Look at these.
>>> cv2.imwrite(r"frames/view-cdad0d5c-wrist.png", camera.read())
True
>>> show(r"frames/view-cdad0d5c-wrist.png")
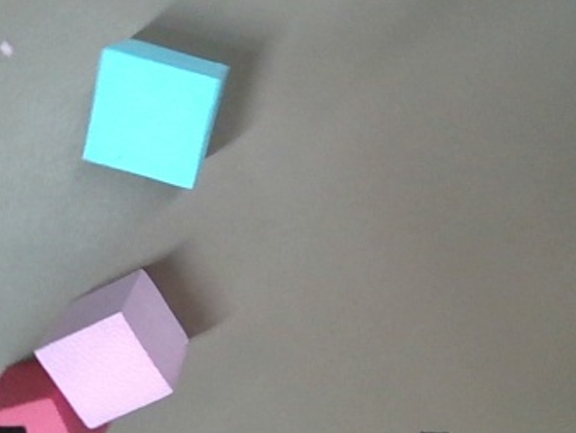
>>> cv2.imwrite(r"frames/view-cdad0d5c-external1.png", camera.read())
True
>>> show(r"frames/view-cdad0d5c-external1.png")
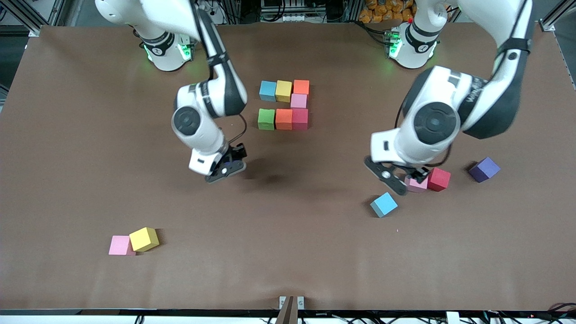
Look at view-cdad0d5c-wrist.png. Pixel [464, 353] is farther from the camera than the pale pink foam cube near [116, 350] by 7.2 cm.
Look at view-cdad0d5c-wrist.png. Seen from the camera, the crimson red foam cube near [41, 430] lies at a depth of 39.9 cm.
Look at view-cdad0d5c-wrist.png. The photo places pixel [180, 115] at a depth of 33.0 cm.
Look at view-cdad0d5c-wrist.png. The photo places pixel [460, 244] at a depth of 41.9 cm.
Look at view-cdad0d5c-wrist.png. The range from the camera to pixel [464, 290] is 43.0 cm.
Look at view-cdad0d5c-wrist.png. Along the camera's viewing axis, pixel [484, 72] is 38.3 cm out.
